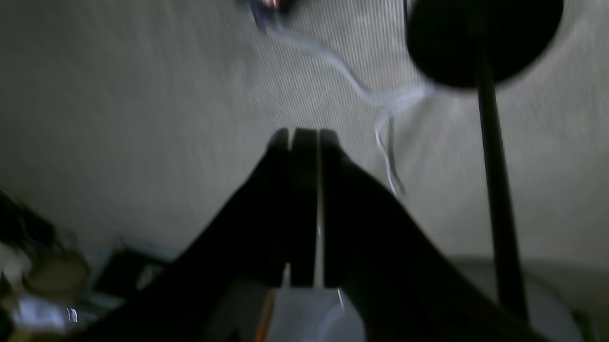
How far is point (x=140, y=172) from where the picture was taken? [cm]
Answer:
110.3 cm.
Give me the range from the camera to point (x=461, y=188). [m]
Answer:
Approximately 0.841 m.
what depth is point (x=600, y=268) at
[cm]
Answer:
It's 89.6 cm away.
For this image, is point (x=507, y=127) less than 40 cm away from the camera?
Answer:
nope
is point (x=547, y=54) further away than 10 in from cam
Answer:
yep
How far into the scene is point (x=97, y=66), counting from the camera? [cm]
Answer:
That's 85.1 cm.
